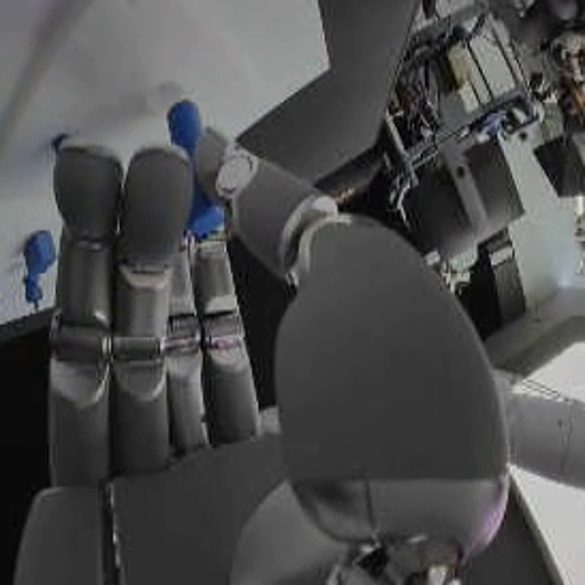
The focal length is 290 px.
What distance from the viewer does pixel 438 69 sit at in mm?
1048

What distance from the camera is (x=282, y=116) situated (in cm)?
22.4

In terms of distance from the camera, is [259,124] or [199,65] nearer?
[199,65]

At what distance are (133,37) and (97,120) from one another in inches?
1.57

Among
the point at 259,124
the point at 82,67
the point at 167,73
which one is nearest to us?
the point at 82,67

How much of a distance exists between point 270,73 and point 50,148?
0.417ft

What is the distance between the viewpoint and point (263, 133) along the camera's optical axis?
0.768 feet

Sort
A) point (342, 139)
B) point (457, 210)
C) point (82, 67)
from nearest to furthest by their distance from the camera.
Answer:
point (82, 67) < point (342, 139) < point (457, 210)

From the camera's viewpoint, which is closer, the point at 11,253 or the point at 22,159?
the point at 22,159

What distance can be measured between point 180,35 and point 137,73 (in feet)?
0.07

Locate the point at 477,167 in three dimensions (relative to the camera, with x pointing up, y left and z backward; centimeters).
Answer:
(41.1, -80.2, -105.2)

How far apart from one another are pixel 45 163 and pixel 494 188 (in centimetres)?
139.1

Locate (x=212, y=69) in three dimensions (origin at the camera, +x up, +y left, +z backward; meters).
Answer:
(0.089, 0.038, -0.122)

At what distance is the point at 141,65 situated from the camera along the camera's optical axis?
9.1 cm

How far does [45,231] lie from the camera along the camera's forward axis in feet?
0.46

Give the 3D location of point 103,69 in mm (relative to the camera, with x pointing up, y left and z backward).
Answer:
(68, 71, -80)

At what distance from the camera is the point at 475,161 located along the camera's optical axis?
1064 mm

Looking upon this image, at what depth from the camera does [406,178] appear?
41.60 inches

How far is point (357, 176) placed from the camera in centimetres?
137.5

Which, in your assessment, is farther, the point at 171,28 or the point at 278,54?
the point at 278,54

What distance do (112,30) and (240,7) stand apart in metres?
0.05

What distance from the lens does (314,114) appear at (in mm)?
255
